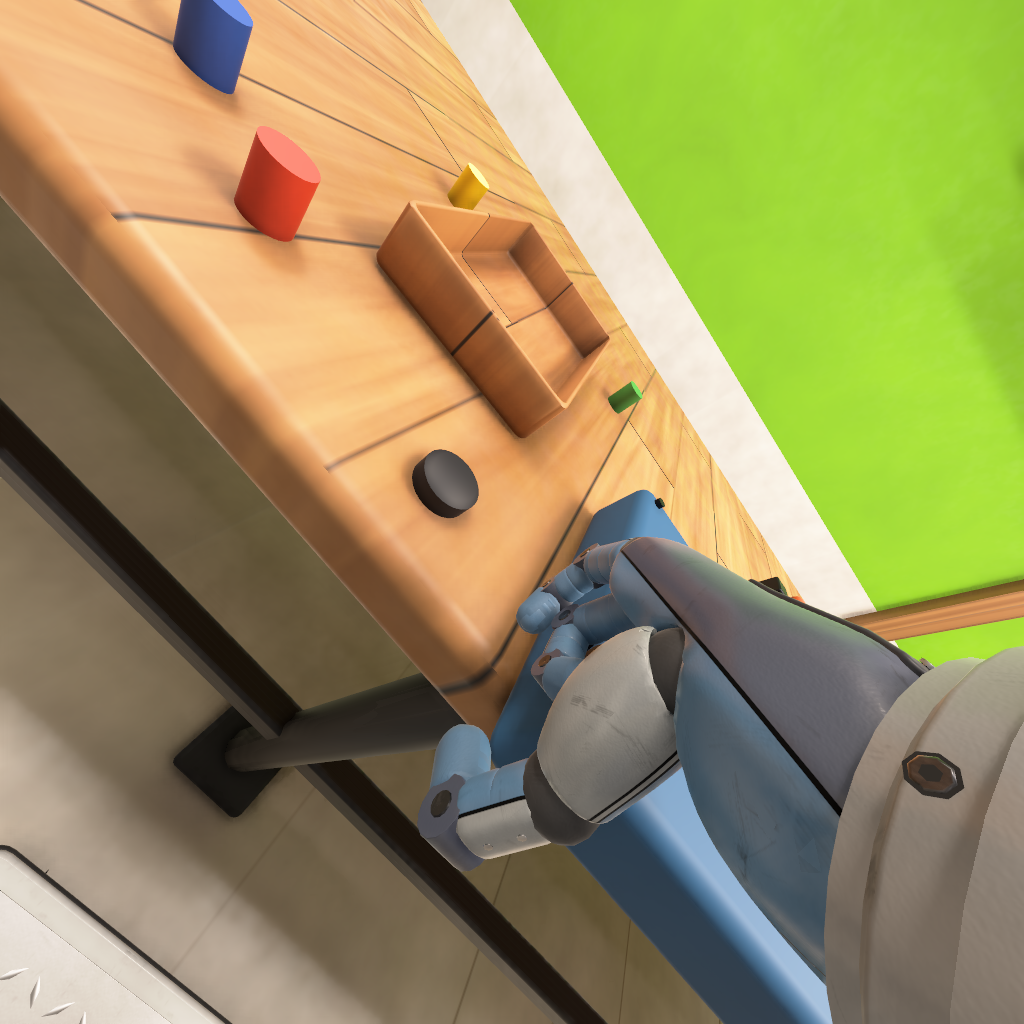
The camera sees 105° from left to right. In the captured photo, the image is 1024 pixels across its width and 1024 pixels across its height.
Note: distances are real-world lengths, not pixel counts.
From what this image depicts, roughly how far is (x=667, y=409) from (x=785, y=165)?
4.104 ft

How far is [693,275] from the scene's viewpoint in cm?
154.1

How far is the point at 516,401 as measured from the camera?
28.0 cm

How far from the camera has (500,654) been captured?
19.4cm

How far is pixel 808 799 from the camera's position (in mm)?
45

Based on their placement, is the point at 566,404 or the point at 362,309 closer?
the point at 362,309

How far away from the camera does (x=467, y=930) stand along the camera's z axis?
0.580 metres

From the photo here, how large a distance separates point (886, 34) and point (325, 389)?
6.512ft

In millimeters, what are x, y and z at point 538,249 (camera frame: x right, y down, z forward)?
(30, -300, 446)

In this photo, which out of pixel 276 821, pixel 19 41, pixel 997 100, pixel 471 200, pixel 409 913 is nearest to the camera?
pixel 19 41

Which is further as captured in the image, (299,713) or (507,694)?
(299,713)

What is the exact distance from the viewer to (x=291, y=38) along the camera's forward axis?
1.024 feet

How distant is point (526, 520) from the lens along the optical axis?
0.260 metres

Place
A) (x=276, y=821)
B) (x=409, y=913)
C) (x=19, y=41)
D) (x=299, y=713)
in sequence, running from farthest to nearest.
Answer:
(x=409, y=913) > (x=276, y=821) > (x=299, y=713) > (x=19, y=41)

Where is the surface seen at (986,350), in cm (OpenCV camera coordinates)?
(161.3, -54.9, 132.9)

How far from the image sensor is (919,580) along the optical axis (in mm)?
1725

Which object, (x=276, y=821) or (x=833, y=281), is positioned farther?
(x=833, y=281)

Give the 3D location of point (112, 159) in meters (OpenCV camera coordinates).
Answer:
(-0.162, -0.143, 0.158)

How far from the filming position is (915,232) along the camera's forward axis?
1.270 m

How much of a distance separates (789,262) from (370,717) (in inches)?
74.73

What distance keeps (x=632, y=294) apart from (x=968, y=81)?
3.273 ft

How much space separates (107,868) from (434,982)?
23.79 inches

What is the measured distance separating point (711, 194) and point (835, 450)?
3.637 feet
